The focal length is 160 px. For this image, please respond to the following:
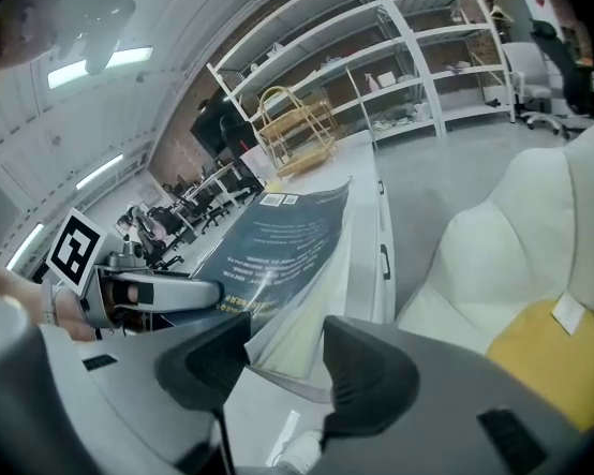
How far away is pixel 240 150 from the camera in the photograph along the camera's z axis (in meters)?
1.836

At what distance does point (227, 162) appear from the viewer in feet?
10.638

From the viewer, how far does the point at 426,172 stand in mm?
1097

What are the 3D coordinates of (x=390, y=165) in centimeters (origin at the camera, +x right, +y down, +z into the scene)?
(92.8, -70.6, 141.5)

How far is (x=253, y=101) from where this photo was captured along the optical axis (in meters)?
2.088

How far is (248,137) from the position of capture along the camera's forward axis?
6.152ft

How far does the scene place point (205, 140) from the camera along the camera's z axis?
275.8 centimetres

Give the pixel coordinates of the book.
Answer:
[267,247]

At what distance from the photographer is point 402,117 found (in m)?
1.633

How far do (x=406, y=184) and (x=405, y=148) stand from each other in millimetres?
762

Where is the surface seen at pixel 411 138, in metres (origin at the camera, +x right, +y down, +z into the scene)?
(1.404, -1.201, 1.592)

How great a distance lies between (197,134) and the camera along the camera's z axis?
267.1 cm
